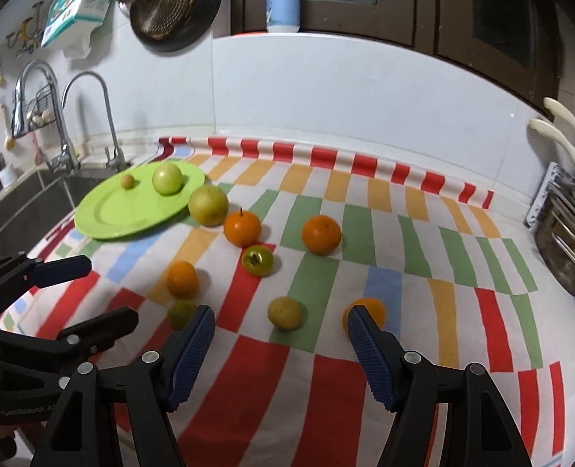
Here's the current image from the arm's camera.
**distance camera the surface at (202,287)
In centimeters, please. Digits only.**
21.5

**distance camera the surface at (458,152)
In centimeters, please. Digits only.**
35.4

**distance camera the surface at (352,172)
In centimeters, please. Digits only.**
42.1

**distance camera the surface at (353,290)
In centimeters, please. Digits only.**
22.1

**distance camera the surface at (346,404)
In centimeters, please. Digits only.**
13.8

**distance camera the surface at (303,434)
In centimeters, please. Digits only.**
12.1

